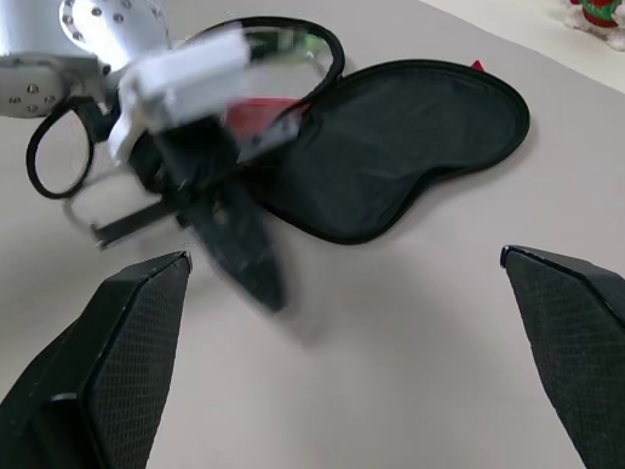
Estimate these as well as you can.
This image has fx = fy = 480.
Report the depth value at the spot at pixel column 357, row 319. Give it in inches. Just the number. 10.7
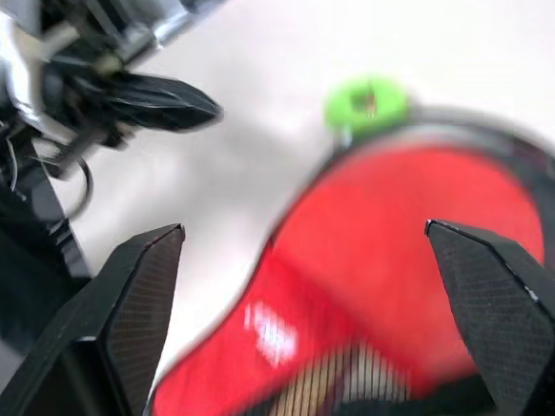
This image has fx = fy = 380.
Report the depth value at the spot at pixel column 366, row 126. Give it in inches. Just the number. 11.9
